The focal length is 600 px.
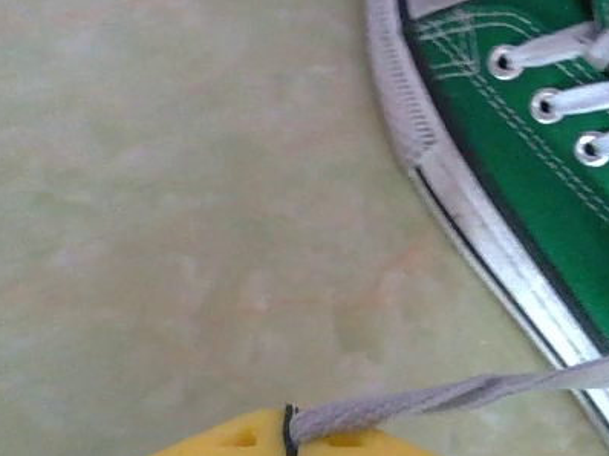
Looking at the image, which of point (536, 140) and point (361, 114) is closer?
point (536, 140)

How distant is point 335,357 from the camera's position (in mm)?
171

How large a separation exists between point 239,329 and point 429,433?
0.197ft

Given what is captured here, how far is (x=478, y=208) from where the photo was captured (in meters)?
0.17

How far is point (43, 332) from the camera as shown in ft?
0.53

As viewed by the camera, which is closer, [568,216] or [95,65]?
[568,216]

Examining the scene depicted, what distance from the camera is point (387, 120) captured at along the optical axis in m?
0.19

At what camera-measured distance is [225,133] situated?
186 mm

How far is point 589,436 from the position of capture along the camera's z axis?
0.17m

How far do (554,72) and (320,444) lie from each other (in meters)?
0.13

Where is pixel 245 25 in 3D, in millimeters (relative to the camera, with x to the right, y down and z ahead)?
(-20, -68, 199)

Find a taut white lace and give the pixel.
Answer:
(516, 387)

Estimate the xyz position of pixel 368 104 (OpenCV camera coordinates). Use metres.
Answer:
(0.021, -0.040, 0.197)

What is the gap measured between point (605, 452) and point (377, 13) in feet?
0.48

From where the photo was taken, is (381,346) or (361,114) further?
(361,114)

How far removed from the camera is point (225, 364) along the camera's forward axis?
0.17 m

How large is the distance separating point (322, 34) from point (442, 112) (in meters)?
0.06

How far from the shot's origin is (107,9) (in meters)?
0.19
